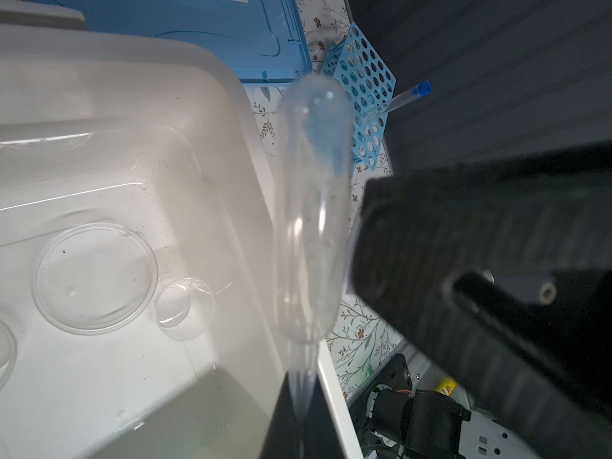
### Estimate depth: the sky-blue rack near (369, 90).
470mm

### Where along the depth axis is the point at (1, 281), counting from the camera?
214mm

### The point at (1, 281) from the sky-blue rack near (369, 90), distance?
499mm

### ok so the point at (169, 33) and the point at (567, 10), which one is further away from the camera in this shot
the point at (567, 10)

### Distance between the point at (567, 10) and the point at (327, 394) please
578mm

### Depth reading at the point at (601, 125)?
414mm

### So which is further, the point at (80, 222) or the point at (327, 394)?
the point at (80, 222)

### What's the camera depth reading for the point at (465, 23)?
494mm

